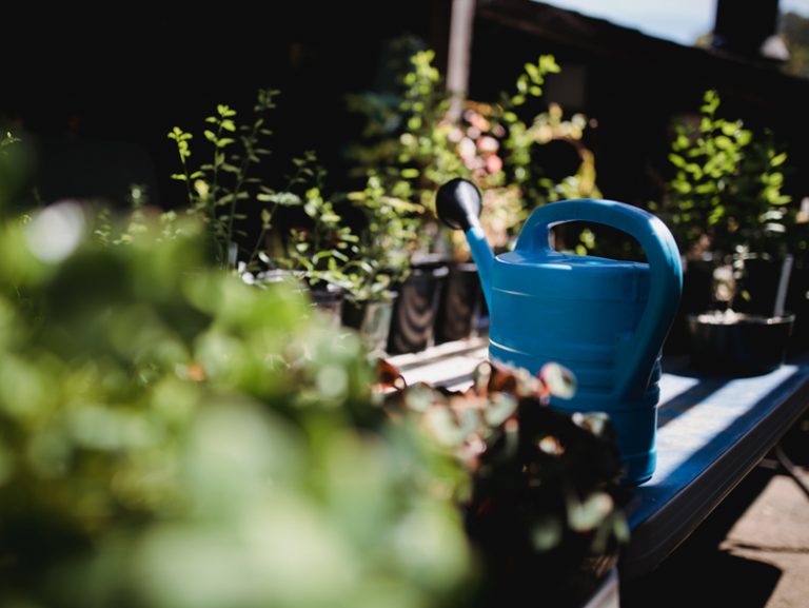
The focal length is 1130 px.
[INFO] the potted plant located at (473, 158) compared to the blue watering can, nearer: blue watering can
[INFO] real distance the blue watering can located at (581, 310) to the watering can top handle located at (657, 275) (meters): 0.09
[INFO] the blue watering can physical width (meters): 0.22
